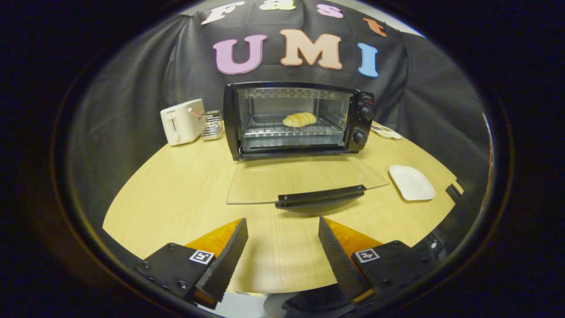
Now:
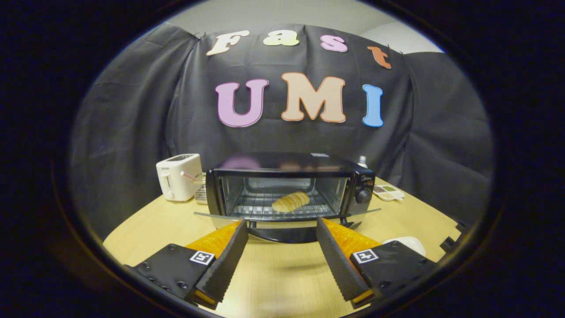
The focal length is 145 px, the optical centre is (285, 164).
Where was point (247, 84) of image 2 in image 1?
[245, 39]
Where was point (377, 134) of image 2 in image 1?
[372, 83]
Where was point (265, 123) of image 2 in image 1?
[264, 69]
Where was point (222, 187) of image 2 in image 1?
[238, 103]
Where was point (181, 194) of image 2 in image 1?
[187, 135]
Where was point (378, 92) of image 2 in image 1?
[372, 50]
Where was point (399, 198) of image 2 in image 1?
[396, 138]
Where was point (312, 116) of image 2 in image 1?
[310, 62]
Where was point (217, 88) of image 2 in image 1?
[215, 45]
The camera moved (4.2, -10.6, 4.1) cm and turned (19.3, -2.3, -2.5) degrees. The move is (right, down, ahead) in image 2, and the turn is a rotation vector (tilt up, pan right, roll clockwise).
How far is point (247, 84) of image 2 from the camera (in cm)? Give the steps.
Same point in image 1: (245, 39)
Lens distortion: too large to triangulate
Estimated depth ≈ 63.5 cm
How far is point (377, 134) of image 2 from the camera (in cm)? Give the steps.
Same point in image 1: (372, 83)
Lens distortion: too large to triangulate
Estimated depth ≈ 74.3 cm
